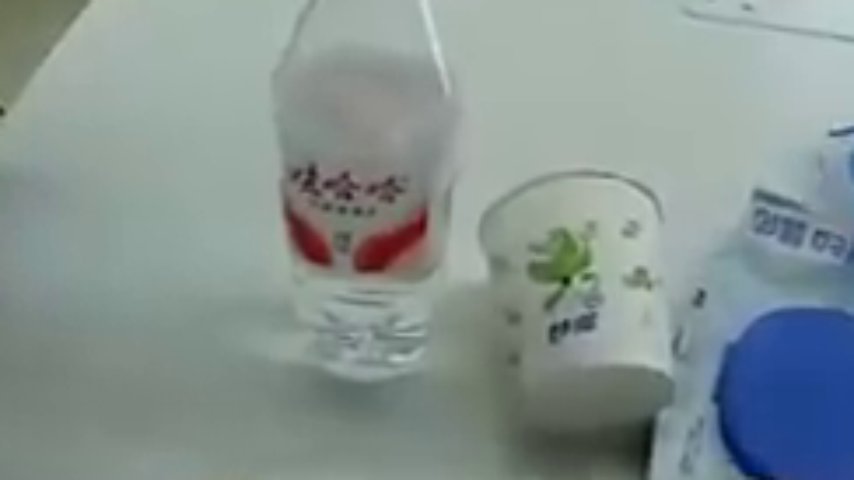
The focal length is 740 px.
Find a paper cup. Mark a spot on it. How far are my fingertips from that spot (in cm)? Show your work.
Where the fingertips would meet: at (486, 458), depth: about 12.4 cm
Paper cup: at (575, 268), depth: about 24.6 cm
Forward = object depth - fingertip depth = 24.6 - 12.4 = 12.2 cm
Right of the fingertips: about 2.7 cm
Down from the fingertips: about -1.9 cm
Straight-line distance = sqrt(forward^2 + right^2 + down^2) = sqrt(12.2^2 + 2.7^2 + (-1.9)^2) = 12.6 cm
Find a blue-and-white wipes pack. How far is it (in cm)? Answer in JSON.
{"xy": [803, 355], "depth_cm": 28.3}
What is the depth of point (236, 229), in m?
0.313
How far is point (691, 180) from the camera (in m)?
0.386
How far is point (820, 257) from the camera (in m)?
0.326
